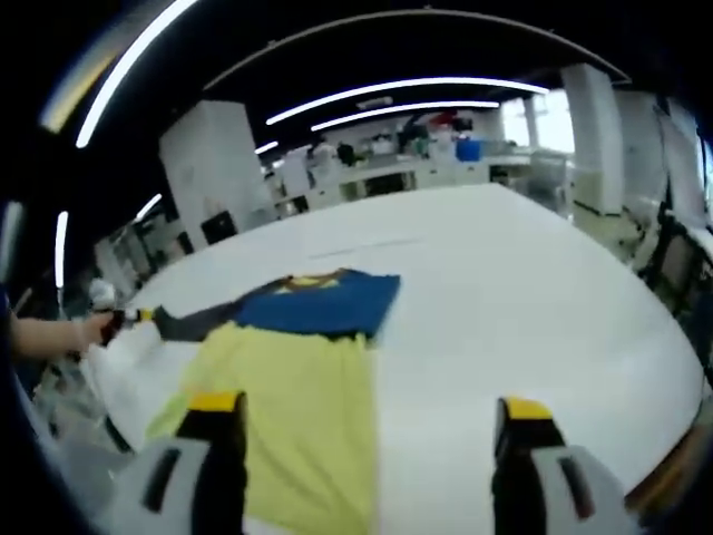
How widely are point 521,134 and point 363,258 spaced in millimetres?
6299

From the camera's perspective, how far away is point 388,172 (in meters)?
2.346

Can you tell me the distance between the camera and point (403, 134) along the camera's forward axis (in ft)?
16.652

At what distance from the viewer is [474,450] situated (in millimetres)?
148

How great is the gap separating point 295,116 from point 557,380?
5.967 metres

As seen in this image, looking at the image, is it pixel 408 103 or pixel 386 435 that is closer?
pixel 386 435

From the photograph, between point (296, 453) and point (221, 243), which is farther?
point (221, 243)

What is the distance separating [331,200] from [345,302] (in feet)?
7.291

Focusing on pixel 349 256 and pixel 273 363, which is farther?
pixel 349 256

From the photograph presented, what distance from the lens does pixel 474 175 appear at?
6.679ft

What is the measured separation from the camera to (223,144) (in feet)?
7.149

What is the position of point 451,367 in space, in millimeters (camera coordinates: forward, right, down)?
(232, 91, 85)

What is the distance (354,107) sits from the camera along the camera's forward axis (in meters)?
4.486

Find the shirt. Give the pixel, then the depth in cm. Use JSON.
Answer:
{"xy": [301, 379], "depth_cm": 25.9}

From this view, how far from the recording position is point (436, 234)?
0.540 m

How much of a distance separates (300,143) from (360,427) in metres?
5.818

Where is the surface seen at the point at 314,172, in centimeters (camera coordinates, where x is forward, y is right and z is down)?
(229.5, -58.1, -128.0)

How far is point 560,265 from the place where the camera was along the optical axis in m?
0.318
